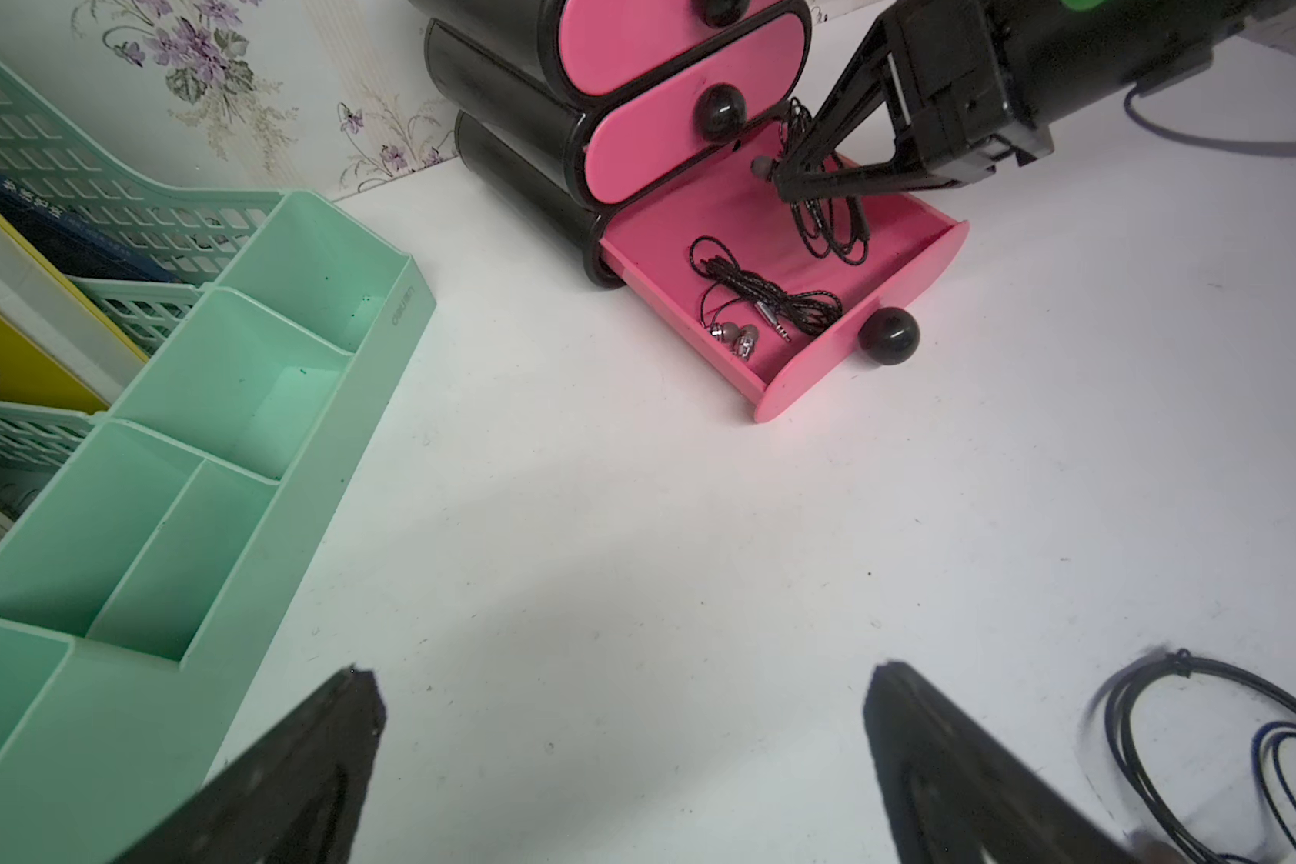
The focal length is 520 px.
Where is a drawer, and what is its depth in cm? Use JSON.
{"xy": [615, 147], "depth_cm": 28.6}
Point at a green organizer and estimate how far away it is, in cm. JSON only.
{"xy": [71, 685], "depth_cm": 17.9}
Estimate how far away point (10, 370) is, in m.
0.29
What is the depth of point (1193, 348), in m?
0.29
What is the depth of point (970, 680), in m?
0.22
